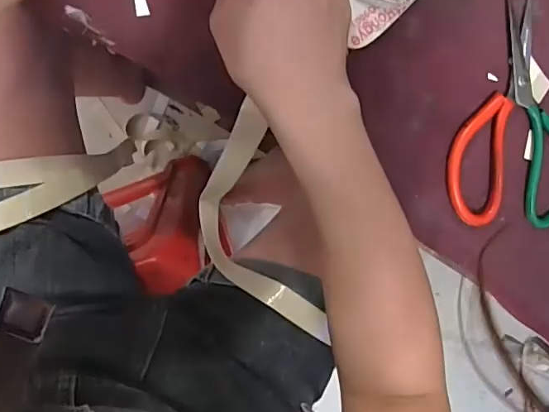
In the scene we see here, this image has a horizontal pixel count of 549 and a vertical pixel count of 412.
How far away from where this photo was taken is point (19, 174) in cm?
40.3

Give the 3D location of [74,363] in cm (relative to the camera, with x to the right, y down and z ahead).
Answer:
(-13.9, 11.3, 32.9)

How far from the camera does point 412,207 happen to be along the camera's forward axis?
0.386 m

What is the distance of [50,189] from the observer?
0.410m

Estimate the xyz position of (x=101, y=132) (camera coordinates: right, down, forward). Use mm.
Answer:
(-338, -148, 955)

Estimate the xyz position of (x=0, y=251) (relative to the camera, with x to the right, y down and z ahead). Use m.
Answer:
(-0.229, 0.038, 0.384)

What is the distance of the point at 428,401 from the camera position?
291 millimetres

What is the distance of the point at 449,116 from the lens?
0.378 meters

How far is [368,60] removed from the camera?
360 mm

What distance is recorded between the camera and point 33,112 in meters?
0.403

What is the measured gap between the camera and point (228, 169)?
0.431 meters

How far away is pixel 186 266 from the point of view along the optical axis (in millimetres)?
537
